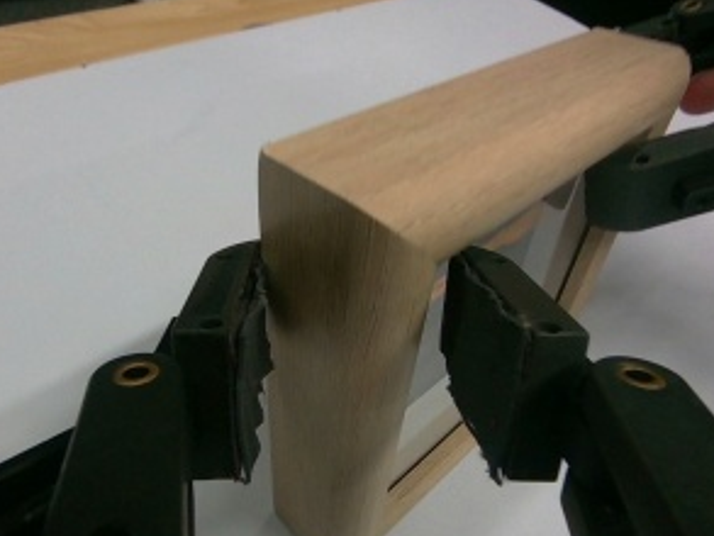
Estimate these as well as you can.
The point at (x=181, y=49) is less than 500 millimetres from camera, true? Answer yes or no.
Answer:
yes
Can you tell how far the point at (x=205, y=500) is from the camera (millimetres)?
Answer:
158
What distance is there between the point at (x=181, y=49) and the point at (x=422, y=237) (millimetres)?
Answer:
299
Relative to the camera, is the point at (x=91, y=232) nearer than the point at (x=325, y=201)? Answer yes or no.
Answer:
no
